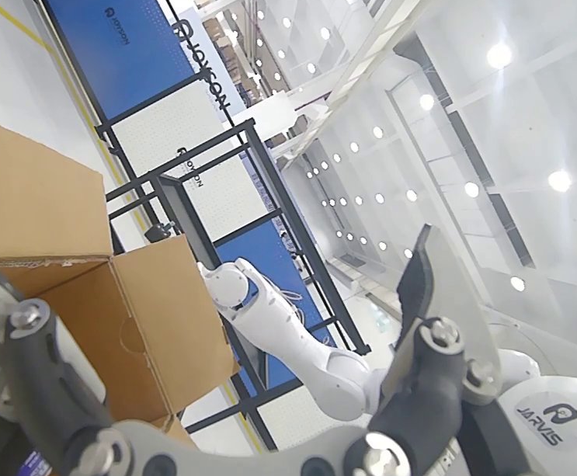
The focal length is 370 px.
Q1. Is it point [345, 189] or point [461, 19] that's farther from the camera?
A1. point [345, 189]

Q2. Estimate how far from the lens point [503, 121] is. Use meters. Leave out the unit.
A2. 5.39

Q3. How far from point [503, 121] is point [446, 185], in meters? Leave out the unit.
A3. 1.47

